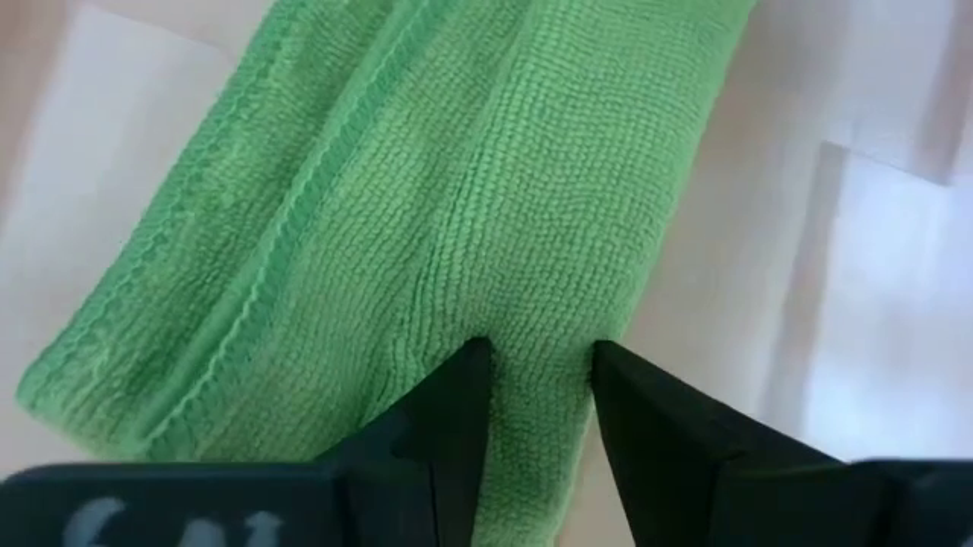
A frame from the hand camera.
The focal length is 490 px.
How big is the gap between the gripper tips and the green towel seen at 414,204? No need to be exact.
4 cm
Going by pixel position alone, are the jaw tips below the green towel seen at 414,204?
yes
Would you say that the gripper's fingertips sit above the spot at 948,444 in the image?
yes
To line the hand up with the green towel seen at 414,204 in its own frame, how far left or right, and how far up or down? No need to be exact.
3 cm left, 3 cm up
